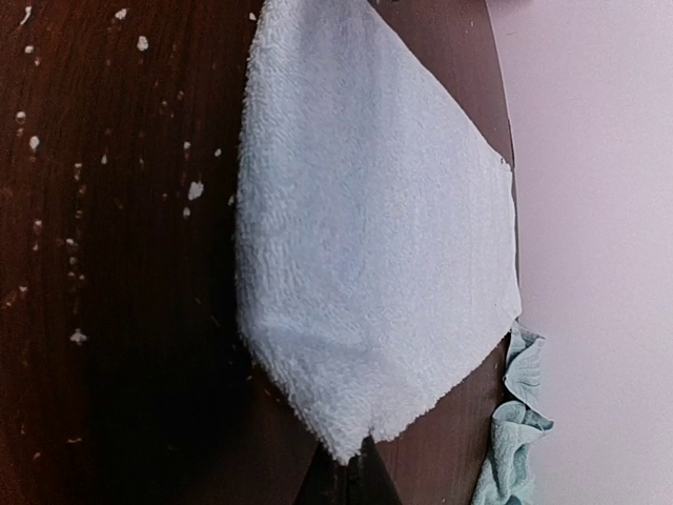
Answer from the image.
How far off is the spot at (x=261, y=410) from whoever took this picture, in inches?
3.8 inches
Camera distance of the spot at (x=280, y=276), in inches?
3.8 inches
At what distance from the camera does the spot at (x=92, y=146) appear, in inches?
2.4 inches
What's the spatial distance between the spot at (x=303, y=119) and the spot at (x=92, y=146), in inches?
2.6 inches
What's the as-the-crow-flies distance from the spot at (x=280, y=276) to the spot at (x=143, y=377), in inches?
1.8 inches
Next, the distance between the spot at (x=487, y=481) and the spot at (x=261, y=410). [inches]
14.5 inches
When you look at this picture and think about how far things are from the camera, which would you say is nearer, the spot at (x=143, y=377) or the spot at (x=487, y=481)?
the spot at (x=143, y=377)
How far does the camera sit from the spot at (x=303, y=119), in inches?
4.2 inches
